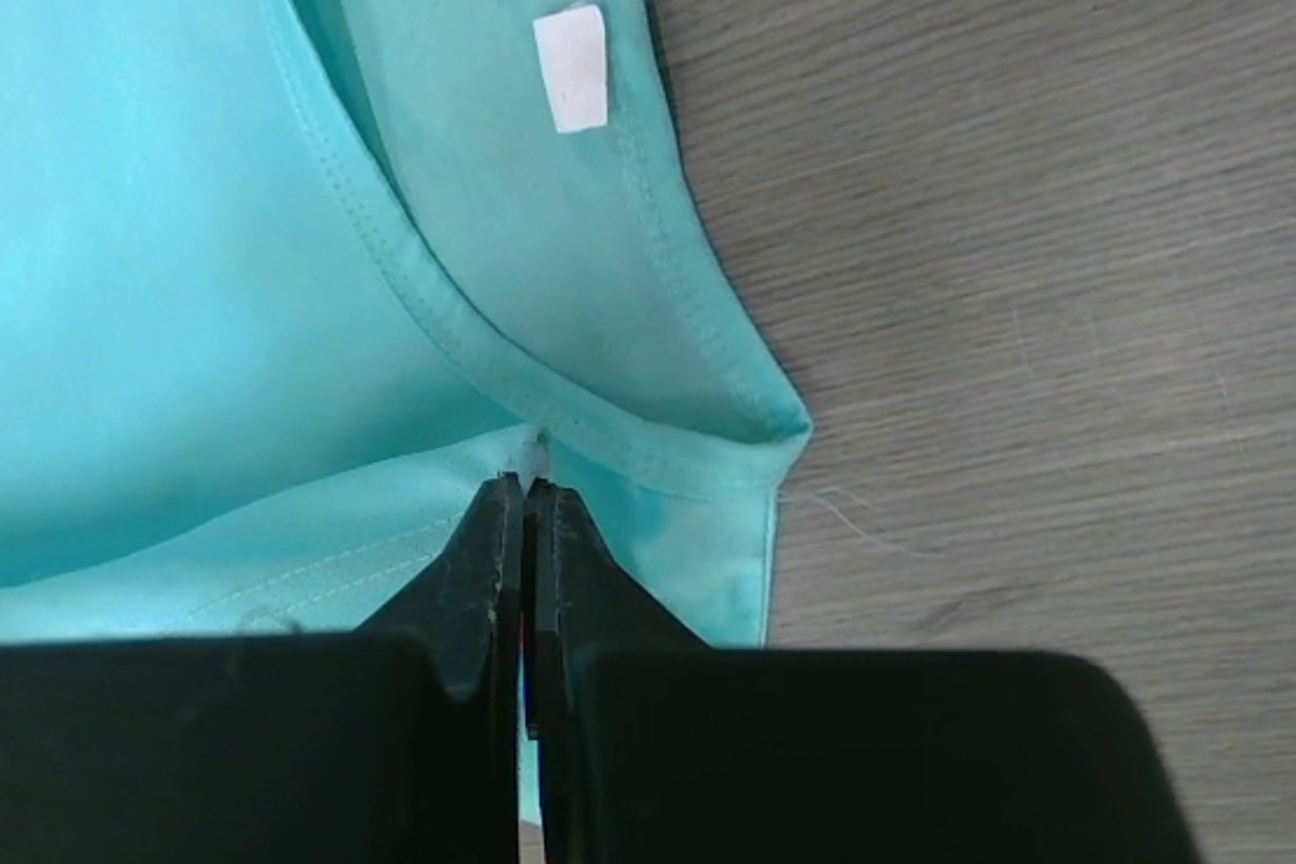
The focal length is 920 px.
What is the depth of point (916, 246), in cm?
19.2
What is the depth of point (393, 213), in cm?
22.6
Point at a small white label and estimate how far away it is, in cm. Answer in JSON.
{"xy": [573, 36], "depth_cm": 20.1}
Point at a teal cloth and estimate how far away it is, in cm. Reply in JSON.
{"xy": [213, 253], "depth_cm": 24.6}
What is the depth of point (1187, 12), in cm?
16.6
